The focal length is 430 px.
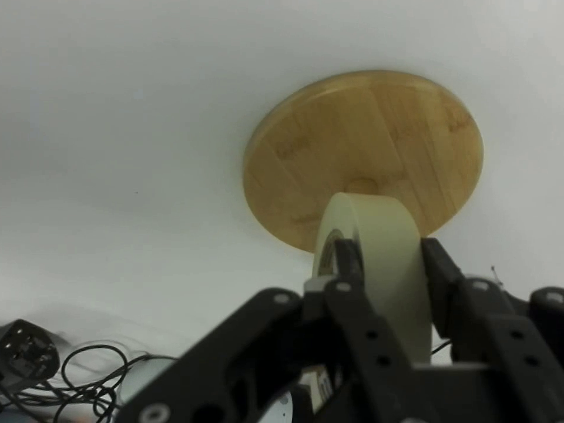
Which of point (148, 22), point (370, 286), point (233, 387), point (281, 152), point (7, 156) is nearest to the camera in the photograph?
point (233, 387)

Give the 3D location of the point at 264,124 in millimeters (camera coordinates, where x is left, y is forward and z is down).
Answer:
(10, 260, -52)

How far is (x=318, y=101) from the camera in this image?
0.24 metres

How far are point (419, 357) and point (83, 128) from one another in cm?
23.1

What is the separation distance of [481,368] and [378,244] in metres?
0.07

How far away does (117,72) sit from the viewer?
242 mm

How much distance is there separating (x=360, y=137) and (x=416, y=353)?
0.456 ft

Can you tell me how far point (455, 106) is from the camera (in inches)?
9.27

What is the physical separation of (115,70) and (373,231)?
17.0cm

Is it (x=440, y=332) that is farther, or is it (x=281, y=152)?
(x=281, y=152)

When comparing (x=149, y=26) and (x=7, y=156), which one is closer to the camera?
(x=149, y=26)

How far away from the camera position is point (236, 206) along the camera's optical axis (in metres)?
0.33

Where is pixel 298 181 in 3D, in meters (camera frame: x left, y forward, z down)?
(-0.011, 0.280, -0.020)

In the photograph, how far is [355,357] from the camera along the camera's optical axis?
8.9cm

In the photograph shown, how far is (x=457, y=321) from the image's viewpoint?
0.13m

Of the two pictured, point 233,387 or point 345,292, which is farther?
point 345,292

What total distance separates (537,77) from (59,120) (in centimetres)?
28.6

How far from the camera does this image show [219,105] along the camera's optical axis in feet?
0.85

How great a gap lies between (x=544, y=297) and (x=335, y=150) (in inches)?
6.36

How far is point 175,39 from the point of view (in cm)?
22.9

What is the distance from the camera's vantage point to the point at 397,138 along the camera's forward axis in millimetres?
251

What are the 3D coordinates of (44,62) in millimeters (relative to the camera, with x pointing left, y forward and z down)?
(127, 238, -80)

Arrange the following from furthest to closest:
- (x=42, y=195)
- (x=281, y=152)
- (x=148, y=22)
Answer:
(x=42, y=195) → (x=281, y=152) → (x=148, y=22)
